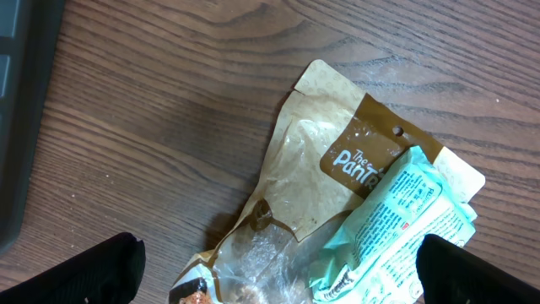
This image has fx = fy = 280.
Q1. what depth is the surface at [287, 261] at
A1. 18.8cm

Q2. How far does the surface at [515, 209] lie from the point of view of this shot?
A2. 20.3cm

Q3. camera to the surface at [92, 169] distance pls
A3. 22.2cm

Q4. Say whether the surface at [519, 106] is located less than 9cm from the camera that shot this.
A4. No

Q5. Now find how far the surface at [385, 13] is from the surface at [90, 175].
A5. 25.3cm

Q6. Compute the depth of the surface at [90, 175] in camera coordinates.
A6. 22.3cm

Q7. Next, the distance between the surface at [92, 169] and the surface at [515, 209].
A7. 33.1cm

